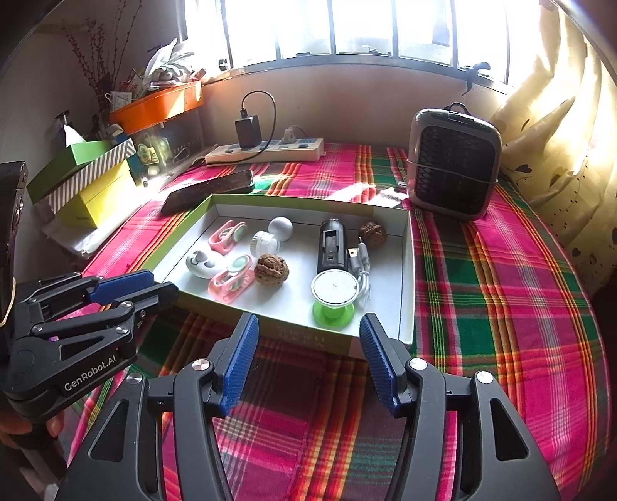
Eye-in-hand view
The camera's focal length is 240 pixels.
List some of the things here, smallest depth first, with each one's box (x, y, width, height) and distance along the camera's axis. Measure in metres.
- green suction cup holder: [311, 269, 48, 59], 0.163 m
- pink plastic clip: [208, 254, 46, 50], 0.188 m
- shallow cardboard box: [142, 195, 273, 163], 0.192 m
- brown walnut: [255, 254, 34, 32], 0.193 m
- black cylindrical device: [317, 219, 31, 55], 0.208 m
- white USB cable: [349, 241, 21, 67], 0.210 m
- black portable heater: [407, 103, 95, 117], 0.212 m
- pink plastic clip: [208, 220, 40, 36], 0.240 m
- white ball: [268, 217, 25, 25], 0.241 m
- black smartphone: [161, 169, 93, 47], 0.340 m
- orange plastic basket: [110, 81, 94, 54], 0.381 m
- white power strip: [205, 138, 119, 26], 0.412 m
- black power adapter: [235, 107, 27, 41], 0.422 m

